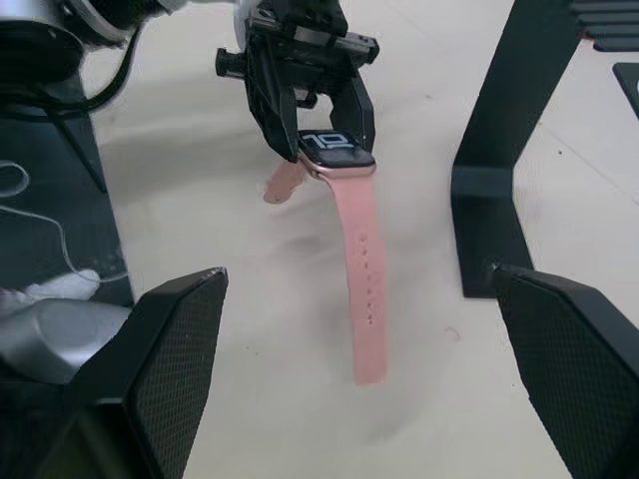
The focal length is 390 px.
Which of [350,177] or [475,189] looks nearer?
[350,177]

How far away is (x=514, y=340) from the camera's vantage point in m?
0.091

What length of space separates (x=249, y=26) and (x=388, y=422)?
0.772ft

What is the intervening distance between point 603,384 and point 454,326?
0.207 m

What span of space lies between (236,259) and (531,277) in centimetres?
23.7

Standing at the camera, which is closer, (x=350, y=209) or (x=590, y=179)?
(x=350, y=209)

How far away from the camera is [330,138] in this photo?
0.202 metres

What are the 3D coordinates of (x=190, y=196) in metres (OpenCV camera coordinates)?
(-0.108, -0.035, 0.335)

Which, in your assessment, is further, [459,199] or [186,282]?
[459,199]

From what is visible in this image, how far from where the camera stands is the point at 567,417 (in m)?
0.071

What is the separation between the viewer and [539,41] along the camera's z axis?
0.225 metres

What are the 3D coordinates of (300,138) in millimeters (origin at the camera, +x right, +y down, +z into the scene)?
(-9, -49, 194)

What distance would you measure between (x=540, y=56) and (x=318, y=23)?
13.6 cm

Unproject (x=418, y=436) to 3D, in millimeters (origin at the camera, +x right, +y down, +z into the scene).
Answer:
(57, 113, 221)

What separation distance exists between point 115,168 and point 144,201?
0.179 feet

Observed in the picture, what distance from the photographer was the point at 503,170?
12.66 inches

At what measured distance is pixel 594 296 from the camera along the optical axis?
2.85 inches

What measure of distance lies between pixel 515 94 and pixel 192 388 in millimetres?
272

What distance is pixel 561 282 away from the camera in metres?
0.078

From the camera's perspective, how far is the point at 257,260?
0.969ft

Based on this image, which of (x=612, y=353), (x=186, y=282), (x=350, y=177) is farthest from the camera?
(x=350, y=177)

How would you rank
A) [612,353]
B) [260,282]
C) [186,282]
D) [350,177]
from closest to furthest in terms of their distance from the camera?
[612,353] → [186,282] → [350,177] → [260,282]

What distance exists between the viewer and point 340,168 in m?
0.180
